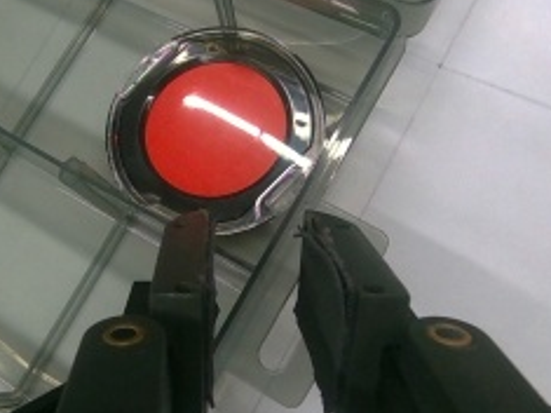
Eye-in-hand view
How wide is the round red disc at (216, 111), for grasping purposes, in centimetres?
3.7
